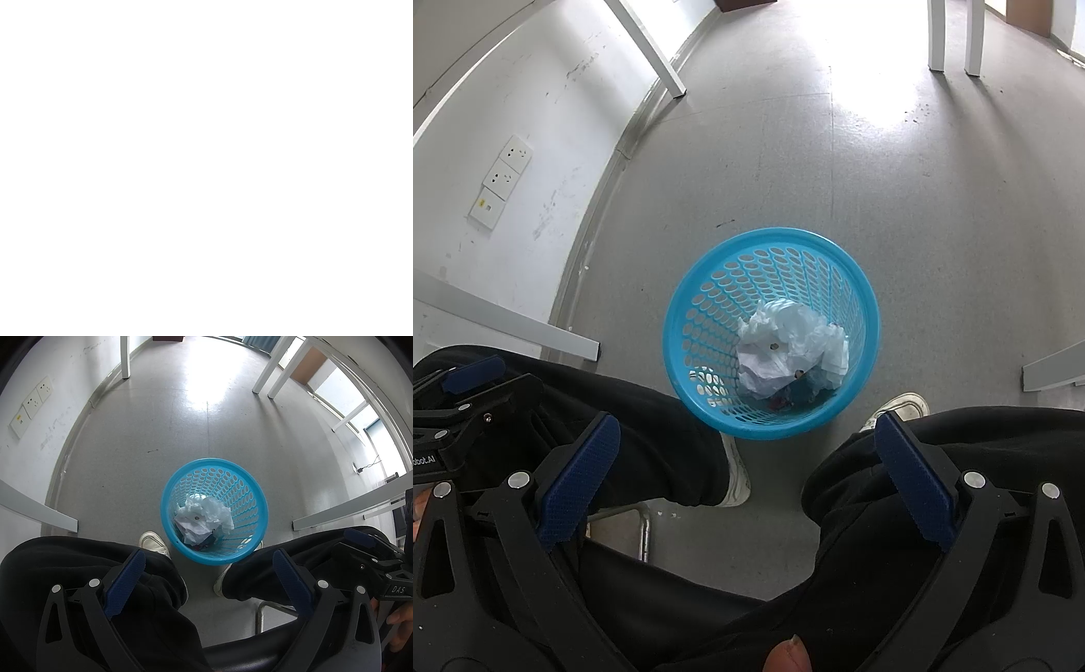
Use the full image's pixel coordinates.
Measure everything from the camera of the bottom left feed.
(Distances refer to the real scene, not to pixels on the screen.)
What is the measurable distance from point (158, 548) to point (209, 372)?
1.370 metres

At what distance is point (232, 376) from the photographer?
103.9 cm

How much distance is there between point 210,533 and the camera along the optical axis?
1.665ft

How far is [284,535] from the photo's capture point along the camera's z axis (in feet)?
2.278

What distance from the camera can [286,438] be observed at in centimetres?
91.4

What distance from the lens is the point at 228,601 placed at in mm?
544

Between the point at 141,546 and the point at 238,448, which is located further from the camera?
the point at 238,448

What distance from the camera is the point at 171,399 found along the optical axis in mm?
775

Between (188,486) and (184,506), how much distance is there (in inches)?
2.65

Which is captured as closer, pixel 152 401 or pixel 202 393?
pixel 152 401

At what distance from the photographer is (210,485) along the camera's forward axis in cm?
52.2

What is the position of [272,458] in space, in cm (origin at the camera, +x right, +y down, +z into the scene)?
(36.2, -27.6, 81.6)

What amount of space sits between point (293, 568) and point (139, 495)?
601mm

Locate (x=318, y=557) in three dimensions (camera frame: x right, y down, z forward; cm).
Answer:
(20.0, 9.1, 22.6)

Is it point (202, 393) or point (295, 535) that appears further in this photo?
point (202, 393)

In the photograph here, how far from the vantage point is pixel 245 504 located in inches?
18.94

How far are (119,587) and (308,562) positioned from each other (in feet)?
0.970
